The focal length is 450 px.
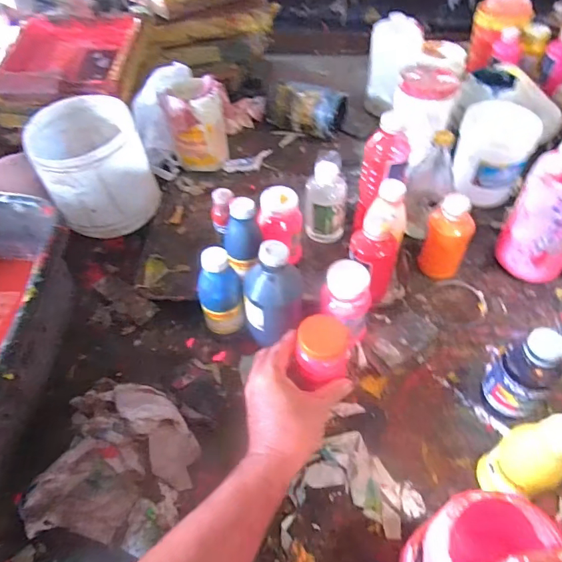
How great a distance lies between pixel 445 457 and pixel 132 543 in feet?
1.145

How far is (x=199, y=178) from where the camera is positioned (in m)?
0.851

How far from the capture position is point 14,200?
597 mm

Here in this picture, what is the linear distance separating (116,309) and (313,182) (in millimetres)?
344

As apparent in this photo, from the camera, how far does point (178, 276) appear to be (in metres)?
0.694

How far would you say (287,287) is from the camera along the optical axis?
52.1 cm

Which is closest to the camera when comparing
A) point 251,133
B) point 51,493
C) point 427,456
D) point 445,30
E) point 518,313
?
point 51,493

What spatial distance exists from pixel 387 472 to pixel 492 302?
304 millimetres

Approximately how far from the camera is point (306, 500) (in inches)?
19.24

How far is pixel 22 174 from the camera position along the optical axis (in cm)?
78.9

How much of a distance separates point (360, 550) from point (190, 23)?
1.006m

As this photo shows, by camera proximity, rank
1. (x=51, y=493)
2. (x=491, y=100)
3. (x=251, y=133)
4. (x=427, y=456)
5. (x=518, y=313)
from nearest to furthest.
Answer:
(x=51, y=493) → (x=427, y=456) → (x=518, y=313) → (x=491, y=100) → (x=251, y=133)

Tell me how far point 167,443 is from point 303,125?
2.149ft

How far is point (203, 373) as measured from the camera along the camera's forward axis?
1.893 ft

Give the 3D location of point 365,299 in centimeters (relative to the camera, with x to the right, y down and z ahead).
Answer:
(10.2, 2.2, 54.9)

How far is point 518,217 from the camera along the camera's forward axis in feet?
2.100

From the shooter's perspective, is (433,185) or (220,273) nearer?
(220,273)

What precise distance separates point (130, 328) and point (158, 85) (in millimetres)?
423

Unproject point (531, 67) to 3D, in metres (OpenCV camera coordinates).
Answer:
(0.565, -0.481, 1.020)

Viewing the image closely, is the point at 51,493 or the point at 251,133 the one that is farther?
the point at 251,133

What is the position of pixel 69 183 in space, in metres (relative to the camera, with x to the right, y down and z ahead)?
(-0.304, -0.140, 0.650)

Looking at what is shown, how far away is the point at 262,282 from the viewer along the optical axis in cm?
52.4

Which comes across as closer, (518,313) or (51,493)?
(51,493)
